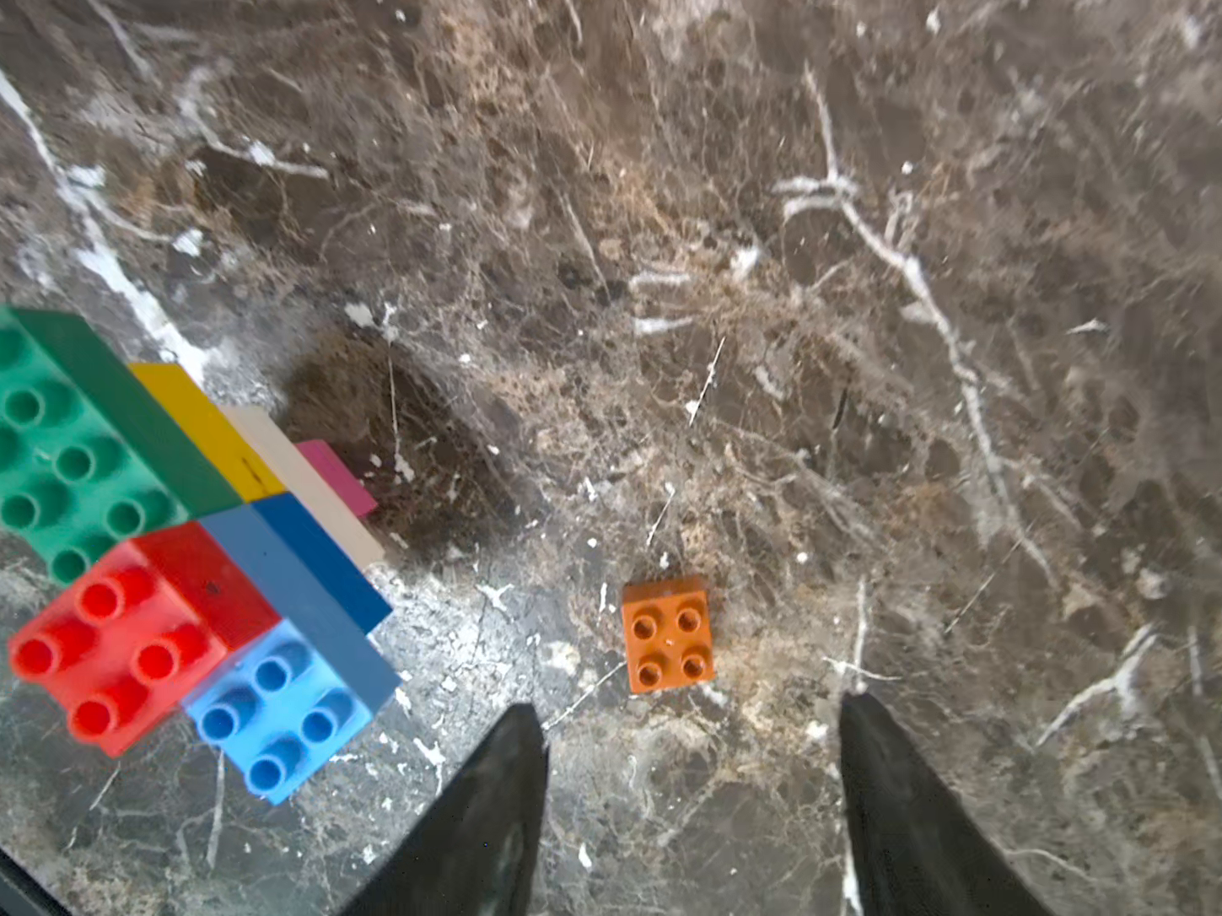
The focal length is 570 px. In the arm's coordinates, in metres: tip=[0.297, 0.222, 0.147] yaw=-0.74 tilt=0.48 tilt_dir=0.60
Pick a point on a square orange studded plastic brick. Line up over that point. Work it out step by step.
Square orange studded plastic brick: pixel (662, 608)
Spot straight below the gripper: (654, 548)
Error right in the image ≈ 0.001 m
Error up in the image ≈ -0.016 m
Image right, in the arm's axes = (cos(yaw), sin(yaw)) = (cos(-0.74), sin(-0.74)) = (0.738, -0.674)
Image up, in the arm's axes = (-sin(yaw), cos(yaw)) = (0.674, 0.738)
Move = error right × image right + error up × image up = 0.001 × (0.738, -0.674) + (-0.016) × (0.674, 0.738) = (-0.010, -0.012) m
New position = tip + move = (0.297, 0.222) + (-0.010, -0.012) = (0.287, 0.210) m
Length of the move = √((-0.010)² + (-0.012)²) = 0.016 m
Lined up before the move (within 0.02 m)? 0.016 < 0.02, so yes
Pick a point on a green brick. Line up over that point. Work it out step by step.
Green brick: pixel (44, 422)
Spot straight below the gripper: (654, 548)
Error right in the image ≈ -0.145 m
Error up in the image ≈ 0.048 m
Image right, in the arm's axes = (cos(yaw), sin(yaw)) = (cos(-0.74), sin(-0.74)) = (0.738, -0.674)
Image up, in the arm's axes = (-sin(yaw), cos(yaw)) = (0.674, 0.738)
Move = error right × image right + error up × image up = -0.145 × (0.738, -0.674) + 0.048 × (0.674, 0.738) = (-0.075, 0.133) m
New position = tip + move = (0.297, 0.222) + (-0.075, 0.133) = (0.222, 0.355) m
Length of the move = √((-0.075)² + 0.133²) = 0.153 m
Lined up before the move (within 0.02 m)? 0.153 ≥ 0.02, so no
